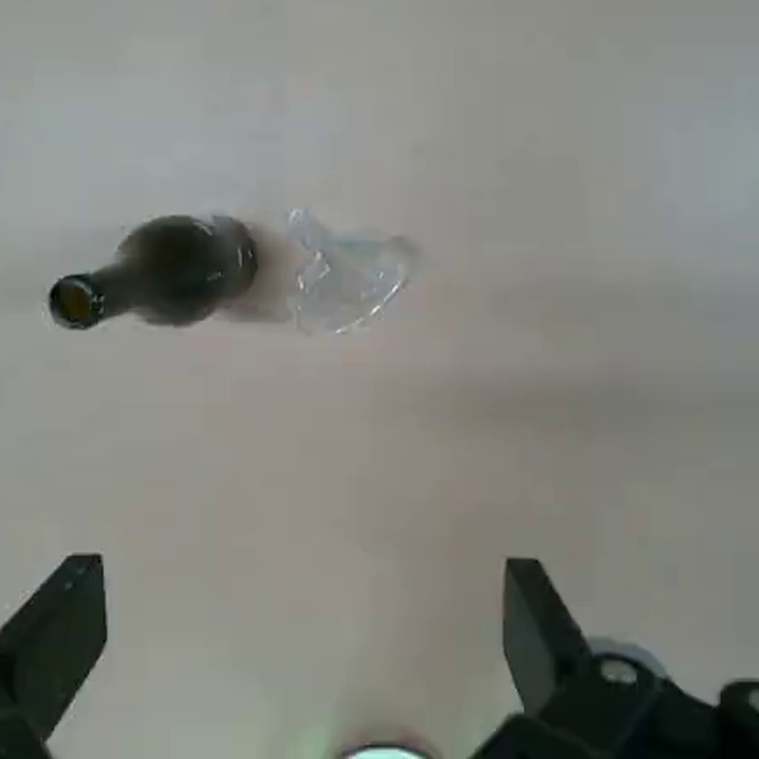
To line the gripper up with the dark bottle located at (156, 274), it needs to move 123 millimetres to the left.
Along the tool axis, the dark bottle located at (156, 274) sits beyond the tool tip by 308 millimetres.
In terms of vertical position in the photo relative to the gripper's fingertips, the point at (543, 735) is further down.
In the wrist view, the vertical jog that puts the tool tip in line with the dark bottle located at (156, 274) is 61 millimetres up.
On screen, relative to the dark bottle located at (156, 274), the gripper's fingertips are lower.
